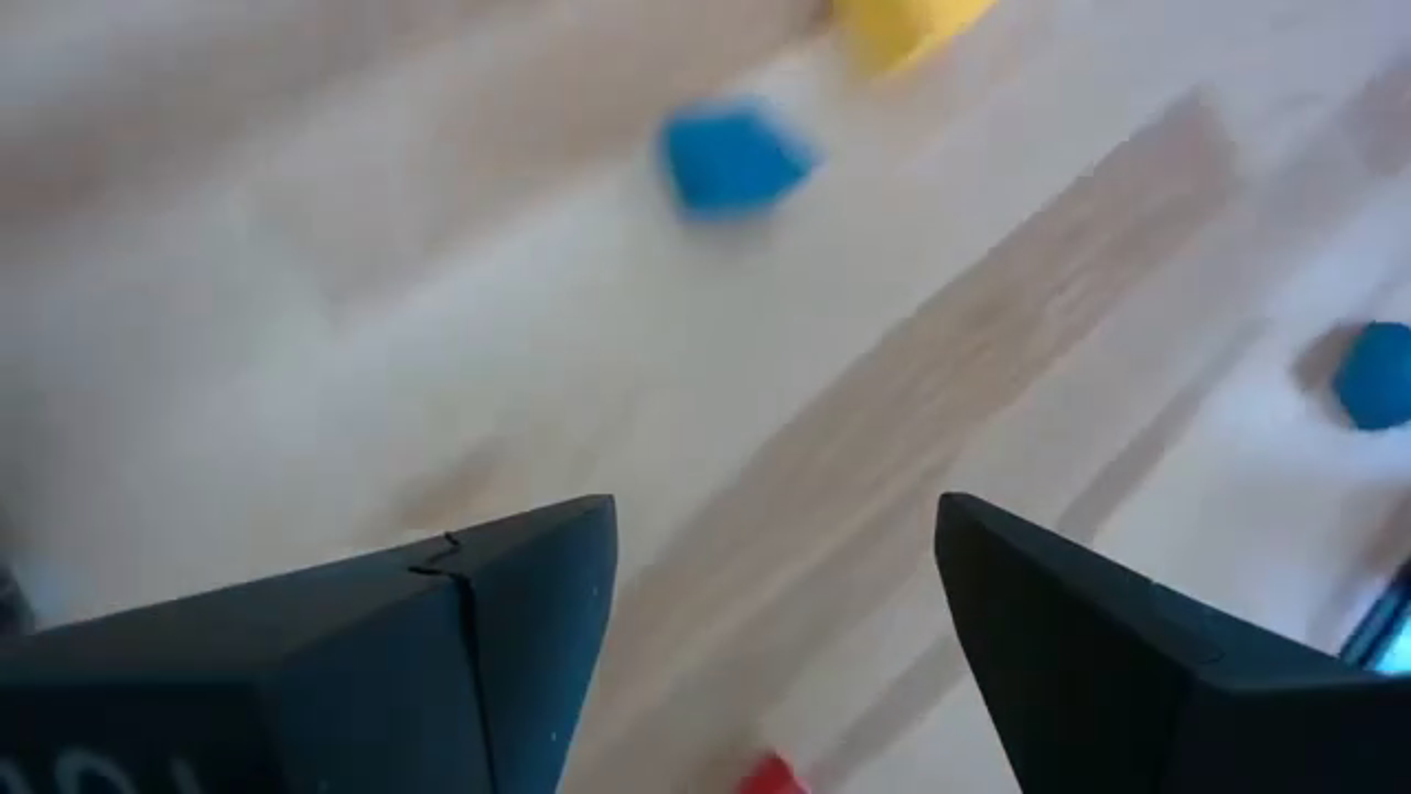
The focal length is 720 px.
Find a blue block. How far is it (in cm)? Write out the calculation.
Pixel: (1374, 373)
Edge pixels: (1372, 323), (1372, 428)
Size in the image = 428 − 323 = 105 px
True size ≈ 4.6 cm
Distance = focal length × true size / size in the image = 720 × 4.6 / 105 = 31.5 cm
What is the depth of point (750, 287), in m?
0.211
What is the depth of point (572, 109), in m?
0.192
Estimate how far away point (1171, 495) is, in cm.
27.2
